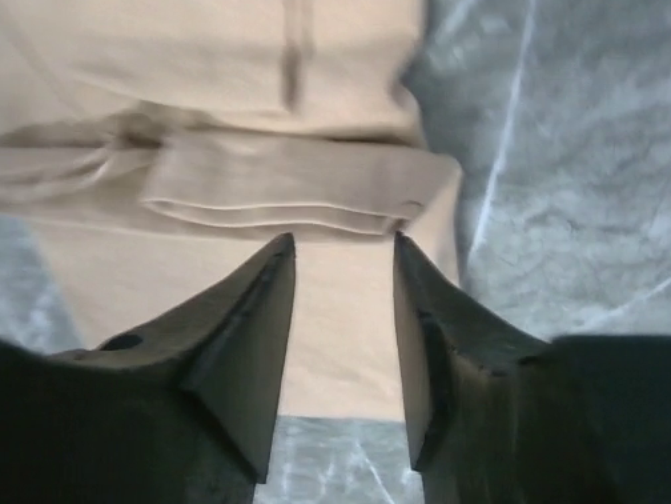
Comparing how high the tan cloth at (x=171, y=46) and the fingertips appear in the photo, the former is higher.
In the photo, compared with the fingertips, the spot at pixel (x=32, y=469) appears lower.
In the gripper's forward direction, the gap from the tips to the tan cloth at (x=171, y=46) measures 4 inches.
